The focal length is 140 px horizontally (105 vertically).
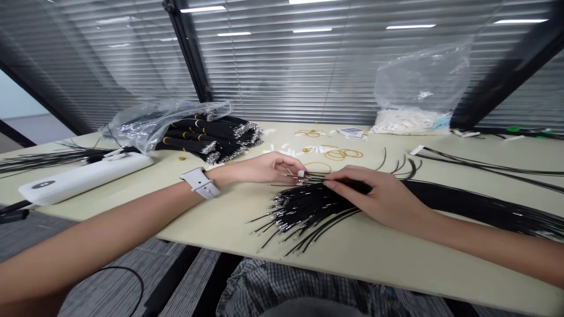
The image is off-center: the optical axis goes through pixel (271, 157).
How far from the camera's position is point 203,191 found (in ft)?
0.556

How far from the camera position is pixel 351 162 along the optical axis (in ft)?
0.994

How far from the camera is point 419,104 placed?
42.4 centimetres

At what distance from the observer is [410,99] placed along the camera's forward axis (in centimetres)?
44.2

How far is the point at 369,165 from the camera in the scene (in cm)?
29.0

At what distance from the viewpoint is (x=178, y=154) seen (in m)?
0.340

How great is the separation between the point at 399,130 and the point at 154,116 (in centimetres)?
67.9

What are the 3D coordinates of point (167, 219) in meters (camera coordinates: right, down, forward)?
(-0.123, 0.098, 0.164)

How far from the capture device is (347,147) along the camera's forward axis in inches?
14.55

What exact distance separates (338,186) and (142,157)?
369 mm

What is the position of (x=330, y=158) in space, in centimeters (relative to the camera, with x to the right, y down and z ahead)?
(13.5, 0.3, 31.5)

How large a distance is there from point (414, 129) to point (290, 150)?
1.353 feet

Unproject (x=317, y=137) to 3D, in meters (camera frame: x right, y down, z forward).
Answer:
(0.145, -0.084, 0.436)

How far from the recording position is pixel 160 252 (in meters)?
0.751

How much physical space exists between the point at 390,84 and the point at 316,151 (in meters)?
0.361

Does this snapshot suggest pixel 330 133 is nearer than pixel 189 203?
No

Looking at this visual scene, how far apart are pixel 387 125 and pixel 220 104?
1.768 feet

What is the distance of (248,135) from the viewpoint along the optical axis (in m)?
0.377

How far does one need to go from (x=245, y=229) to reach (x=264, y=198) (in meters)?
0.056
